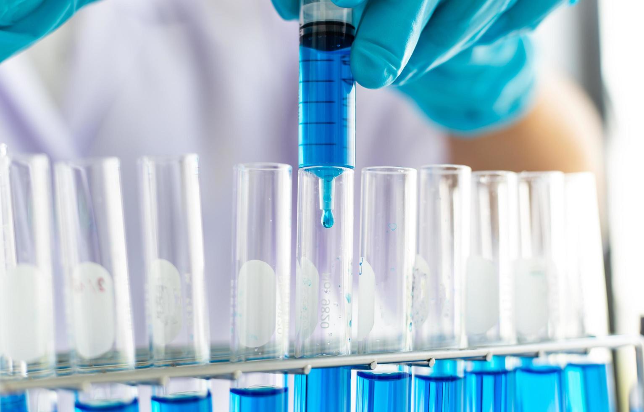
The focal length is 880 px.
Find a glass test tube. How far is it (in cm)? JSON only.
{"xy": [442, 256], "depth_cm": 25.8}
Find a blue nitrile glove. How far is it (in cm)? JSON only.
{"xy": [478, 86], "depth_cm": 41.3}
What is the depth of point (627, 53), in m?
0.60
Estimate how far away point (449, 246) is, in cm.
25.9
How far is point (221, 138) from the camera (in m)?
0.46
